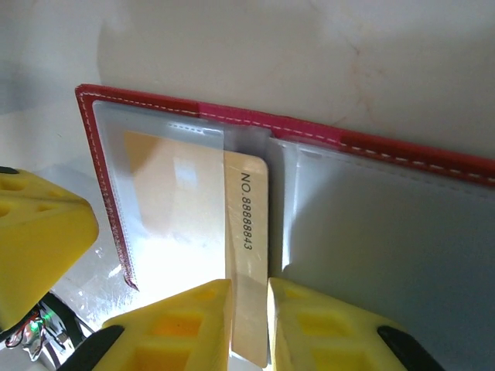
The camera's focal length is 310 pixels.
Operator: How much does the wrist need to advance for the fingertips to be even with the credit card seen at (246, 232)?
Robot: 0.6 centimetres
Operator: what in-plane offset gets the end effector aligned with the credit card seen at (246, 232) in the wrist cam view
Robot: 0.1 centimetres to the left / 1.9 centimetres up
